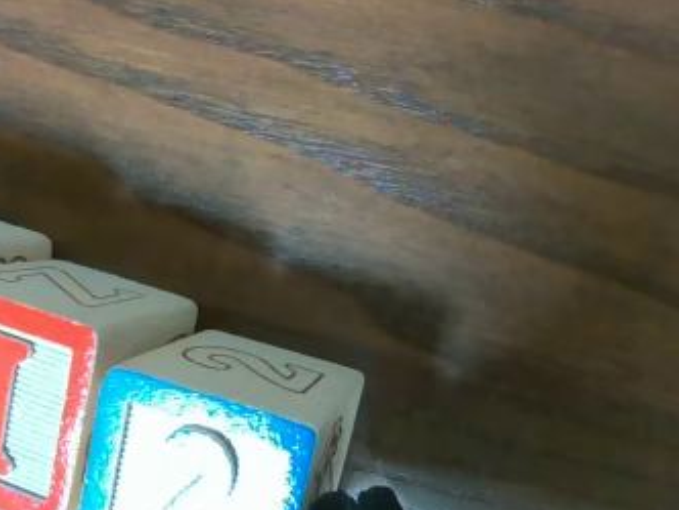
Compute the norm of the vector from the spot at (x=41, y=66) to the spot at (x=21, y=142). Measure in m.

approximately 0.014 m

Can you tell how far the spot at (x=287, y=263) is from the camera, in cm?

approximately 11.0 cm

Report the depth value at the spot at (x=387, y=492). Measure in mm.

approximately 89 mm

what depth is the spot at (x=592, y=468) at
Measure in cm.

approximately 10.0 cm

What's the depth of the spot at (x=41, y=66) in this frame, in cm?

approximately 11.9 cm

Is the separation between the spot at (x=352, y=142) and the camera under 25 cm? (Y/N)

Y

